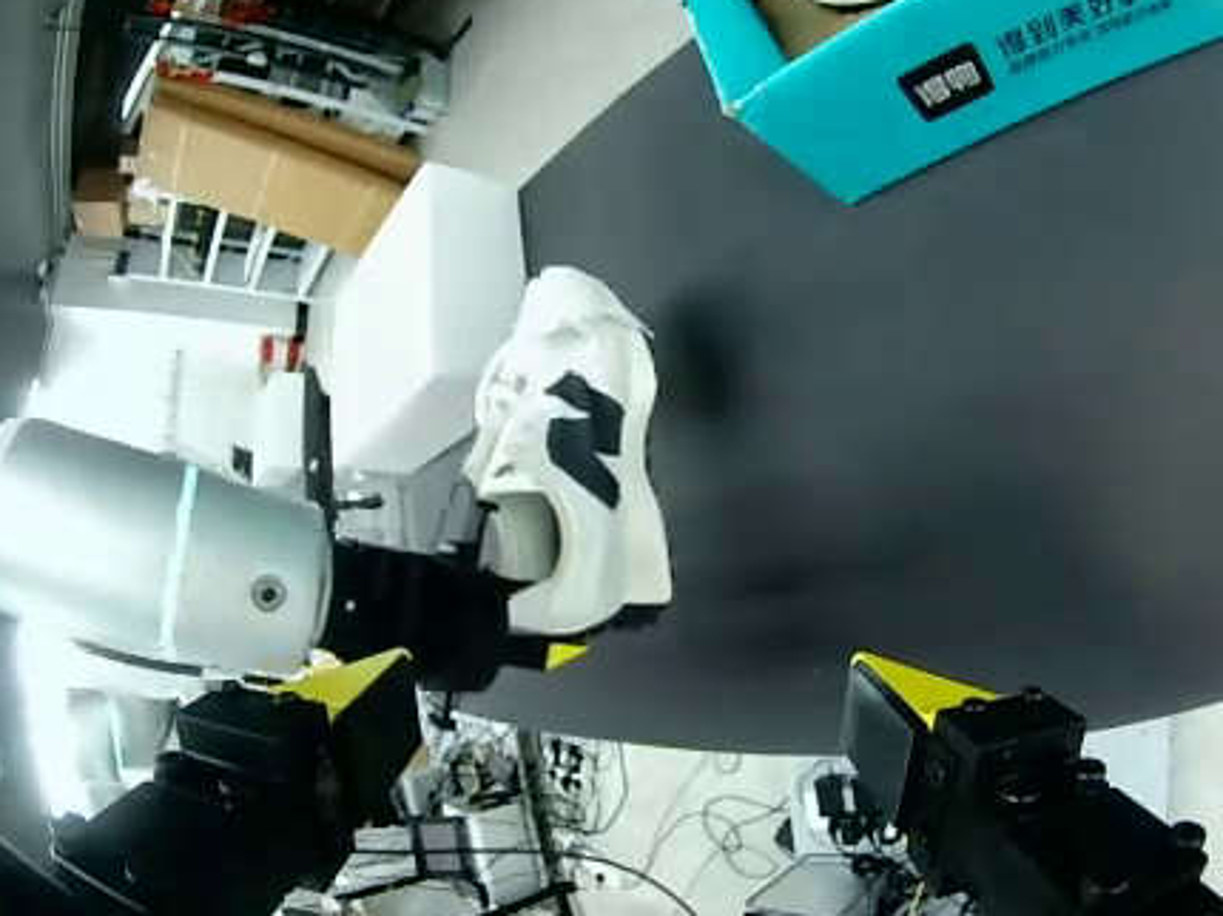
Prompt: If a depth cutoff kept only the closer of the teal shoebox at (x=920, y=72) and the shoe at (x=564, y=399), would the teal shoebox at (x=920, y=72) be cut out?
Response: no

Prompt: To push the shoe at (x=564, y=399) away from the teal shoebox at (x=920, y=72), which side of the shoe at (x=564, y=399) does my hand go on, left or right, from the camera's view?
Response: right

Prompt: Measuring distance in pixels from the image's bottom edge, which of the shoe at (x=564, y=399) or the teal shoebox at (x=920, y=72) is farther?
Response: the teal shoebox

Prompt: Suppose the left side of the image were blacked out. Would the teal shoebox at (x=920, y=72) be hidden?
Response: no

